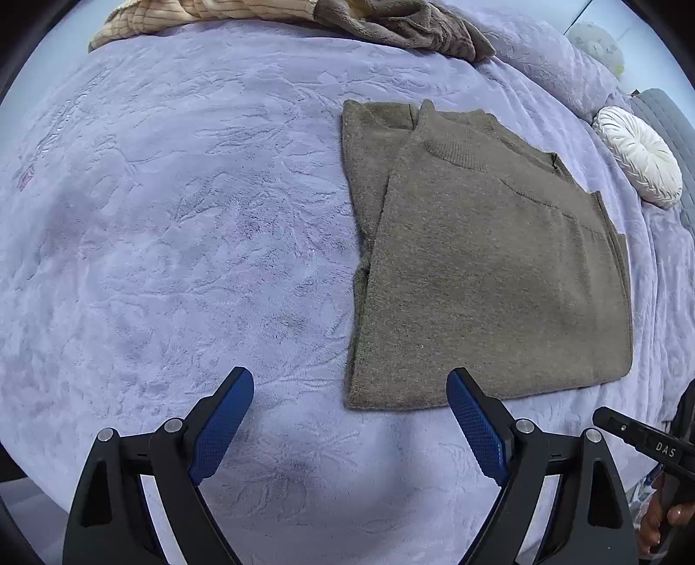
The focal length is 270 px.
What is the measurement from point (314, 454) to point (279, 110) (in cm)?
26.0

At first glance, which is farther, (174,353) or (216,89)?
(216,89)

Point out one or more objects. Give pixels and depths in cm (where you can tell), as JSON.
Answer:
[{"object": "olive-brown knit sweater", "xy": [491, 265], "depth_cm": 18.5}, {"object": "round white pleated cushion", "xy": [639, 157]}, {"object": "lavender bedspread", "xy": [173, 217], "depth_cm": 15.1}]

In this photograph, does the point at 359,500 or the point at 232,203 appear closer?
the point at 359,500

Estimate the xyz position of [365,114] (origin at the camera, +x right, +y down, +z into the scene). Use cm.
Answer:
(1.5, -16.4, 20.4)

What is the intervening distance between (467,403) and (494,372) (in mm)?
99

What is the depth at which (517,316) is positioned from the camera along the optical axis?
0.609ft

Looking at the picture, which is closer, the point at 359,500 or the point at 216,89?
the point at 359,500

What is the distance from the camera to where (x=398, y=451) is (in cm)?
14.6

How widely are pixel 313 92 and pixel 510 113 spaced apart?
0.955ft

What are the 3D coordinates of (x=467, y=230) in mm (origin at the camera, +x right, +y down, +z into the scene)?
(90, -48, 185)

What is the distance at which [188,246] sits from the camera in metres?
0.15

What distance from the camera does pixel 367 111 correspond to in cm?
20.6

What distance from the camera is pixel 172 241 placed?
14.8 cm

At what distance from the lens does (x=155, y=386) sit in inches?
4.78

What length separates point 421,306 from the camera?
0.17 meters

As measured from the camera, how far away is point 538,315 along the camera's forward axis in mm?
190

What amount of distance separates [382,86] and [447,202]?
0.16m
